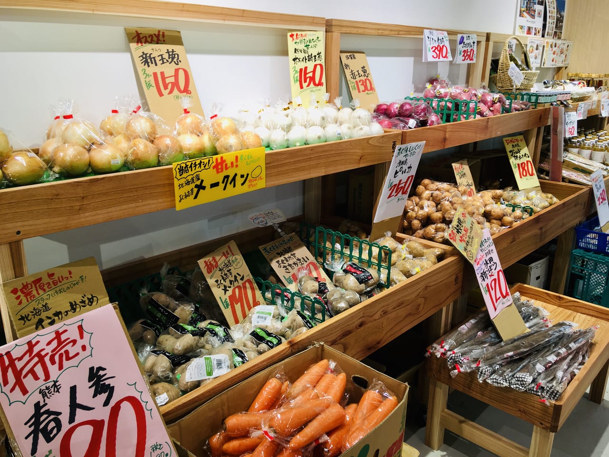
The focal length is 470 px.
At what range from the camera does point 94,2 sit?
4.72ft

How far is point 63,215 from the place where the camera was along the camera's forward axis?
1.07 m

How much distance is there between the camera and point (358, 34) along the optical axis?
7.54 ft

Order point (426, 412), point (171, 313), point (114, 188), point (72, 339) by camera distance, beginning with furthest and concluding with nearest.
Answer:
1. point (426, 412)
2. point (171, 313)
3. point (114, 188)
4. point (72, 339)

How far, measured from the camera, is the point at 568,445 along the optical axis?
2.17m

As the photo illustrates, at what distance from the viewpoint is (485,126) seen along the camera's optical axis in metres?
2.49

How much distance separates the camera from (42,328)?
109cm

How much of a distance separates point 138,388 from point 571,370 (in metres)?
1.64

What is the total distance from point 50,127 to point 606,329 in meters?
2.40

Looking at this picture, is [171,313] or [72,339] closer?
[72,339]

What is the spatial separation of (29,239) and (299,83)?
1235mm

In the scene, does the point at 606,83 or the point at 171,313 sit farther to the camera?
the point at 606,83

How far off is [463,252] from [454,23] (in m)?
1.87

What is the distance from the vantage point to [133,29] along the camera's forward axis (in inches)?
63.2

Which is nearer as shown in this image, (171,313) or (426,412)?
(171,313)

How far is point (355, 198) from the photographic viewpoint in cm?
243

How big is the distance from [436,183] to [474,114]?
1.40 feet

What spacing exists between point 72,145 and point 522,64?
11.1ft

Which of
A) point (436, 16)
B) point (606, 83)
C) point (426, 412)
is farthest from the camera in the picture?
point (606, 83)

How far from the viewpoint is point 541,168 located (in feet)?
11.3

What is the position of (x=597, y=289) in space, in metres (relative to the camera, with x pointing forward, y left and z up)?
(2.97, -1.84, -0.38)

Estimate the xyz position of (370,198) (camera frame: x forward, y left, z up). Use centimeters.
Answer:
(237, -33, 15)

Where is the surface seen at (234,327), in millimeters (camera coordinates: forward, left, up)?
(1576, 233, -330)
